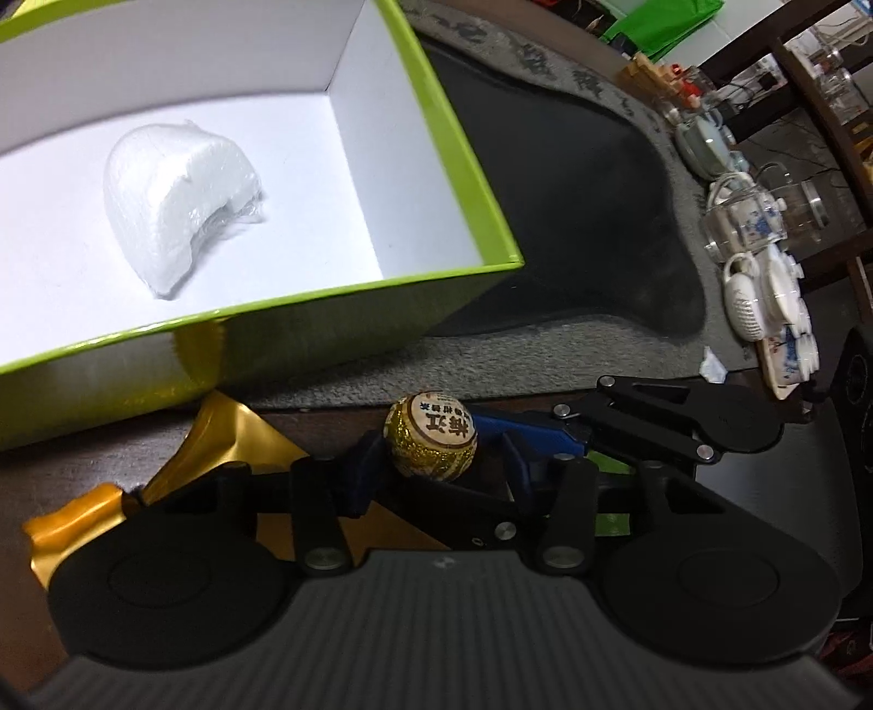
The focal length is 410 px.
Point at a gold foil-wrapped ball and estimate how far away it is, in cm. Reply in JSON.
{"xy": [431, 437], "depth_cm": 14.7}
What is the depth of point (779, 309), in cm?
34.0
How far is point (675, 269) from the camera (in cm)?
36.1
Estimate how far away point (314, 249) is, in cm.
19.0
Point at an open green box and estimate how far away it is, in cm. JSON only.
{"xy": [479, 219], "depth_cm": 13.0}
